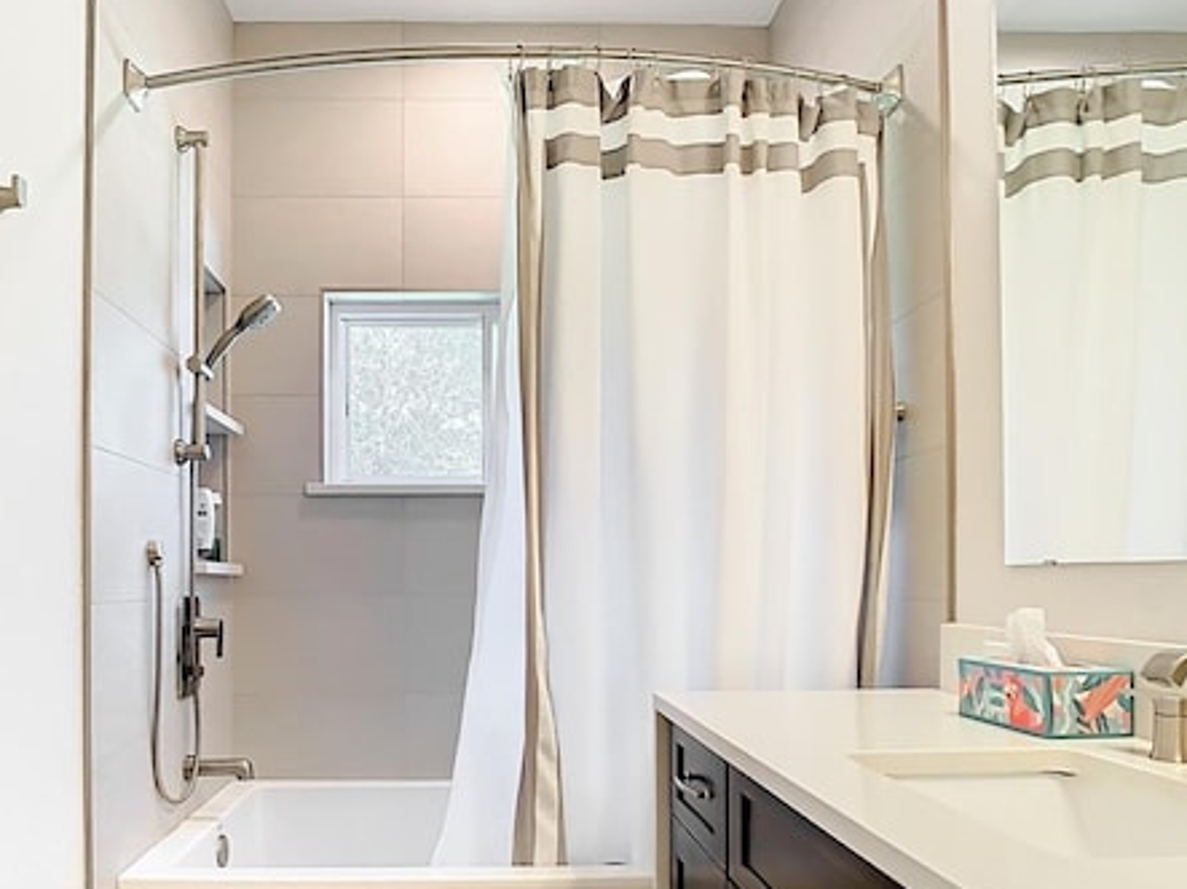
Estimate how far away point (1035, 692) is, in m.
1.332
